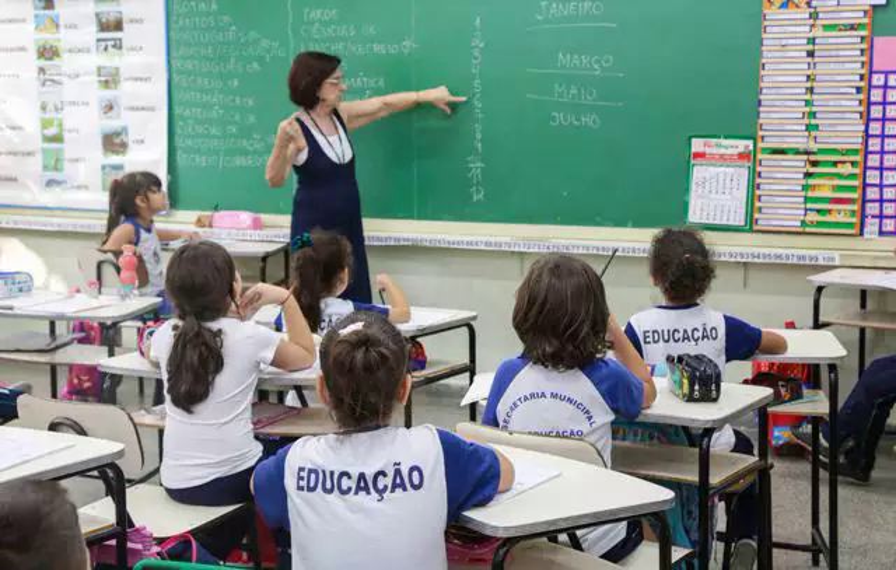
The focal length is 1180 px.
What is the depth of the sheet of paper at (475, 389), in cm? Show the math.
Opposite edges: (460, 406), (494, 372)
True span: about 13.7 cm
Span in the image = sqrt((494 - 460)^2 + (406 - 372)^2) = 48 px
Distance = focal length * true span / span in the image = 1180 * 13.7 / 48 = 336.8 cm
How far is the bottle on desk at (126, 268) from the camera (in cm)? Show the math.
Opposite edges: (127, 245), (129, 297)
True span: about 23.5 cm
Span in the image = sqrt((129 - 127)^2 + (297 - 245)^2) = 52 px
Distance = focal length * true span / span in the image = 1180 * 23.5 / 52 = 533.3 cm
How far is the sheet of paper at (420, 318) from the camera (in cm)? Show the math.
Opposite edges: (397, 326), (448, 310)
True span: about 20.2 cm
Span in the image = sqrt((448 - 397)^2 + (326 - 310)^2) = 53 px
Distance = focal length * true span / span in the image = 1180 * 20.2 / 53 = 449.7 cm
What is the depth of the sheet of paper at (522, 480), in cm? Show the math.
Opposite edges: (490, 504), (559, 471)
True span: about 16.2 cm
Span in the image = sqrt((559 - 490)^2 + (504 - 471)^2) = 76 px
Distance = focal length * true span / span in the image = 1180 * 16.2 / 76 = 251.5 cm
